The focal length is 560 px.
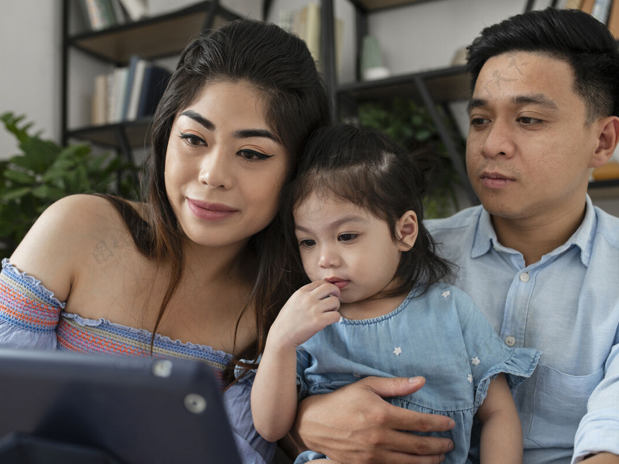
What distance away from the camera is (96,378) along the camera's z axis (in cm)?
46

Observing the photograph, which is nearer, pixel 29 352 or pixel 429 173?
pixel 29 352

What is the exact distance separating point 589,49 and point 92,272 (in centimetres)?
118

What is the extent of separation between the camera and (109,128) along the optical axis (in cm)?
274

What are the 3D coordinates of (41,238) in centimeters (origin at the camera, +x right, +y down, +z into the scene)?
(-54, 1, 113)

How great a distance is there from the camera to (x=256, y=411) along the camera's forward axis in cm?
101

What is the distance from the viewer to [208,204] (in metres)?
1.08

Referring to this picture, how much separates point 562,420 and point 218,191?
82 cm

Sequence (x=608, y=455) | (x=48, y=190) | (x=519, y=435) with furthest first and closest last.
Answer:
(x=48, y=190), (x=519, y=435), (x=608, y=455)

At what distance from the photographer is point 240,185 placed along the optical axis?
1.09m

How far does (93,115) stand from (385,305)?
2316 mm

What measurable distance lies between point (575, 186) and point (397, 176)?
0.44m

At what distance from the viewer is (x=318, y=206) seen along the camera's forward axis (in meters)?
1.03

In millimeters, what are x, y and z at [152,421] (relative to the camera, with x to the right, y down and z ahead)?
(-135, 163, 484)

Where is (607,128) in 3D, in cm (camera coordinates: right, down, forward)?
(69, -24, 129)

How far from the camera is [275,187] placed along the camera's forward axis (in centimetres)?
113

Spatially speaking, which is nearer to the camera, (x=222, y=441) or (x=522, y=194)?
(x=222, y=441)

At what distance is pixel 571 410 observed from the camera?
1.10m

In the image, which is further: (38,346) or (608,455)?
(38,346)

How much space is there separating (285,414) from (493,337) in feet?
1.37

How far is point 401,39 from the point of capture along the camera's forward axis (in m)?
2.57

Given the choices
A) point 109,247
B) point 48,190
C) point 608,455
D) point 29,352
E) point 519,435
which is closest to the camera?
point 29,352

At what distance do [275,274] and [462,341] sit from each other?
0.41m
